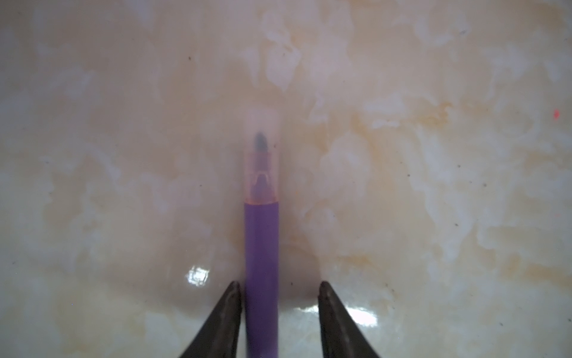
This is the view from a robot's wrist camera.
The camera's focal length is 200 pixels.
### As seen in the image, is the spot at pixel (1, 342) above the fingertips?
No.

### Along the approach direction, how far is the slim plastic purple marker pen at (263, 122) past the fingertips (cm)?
3.0 centimeters more.

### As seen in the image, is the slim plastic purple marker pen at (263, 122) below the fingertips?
No.

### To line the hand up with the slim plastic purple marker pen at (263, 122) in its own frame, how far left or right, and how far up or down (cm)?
Move the gripper 0.6 centimeters to the left and 6.8 centimeters up.

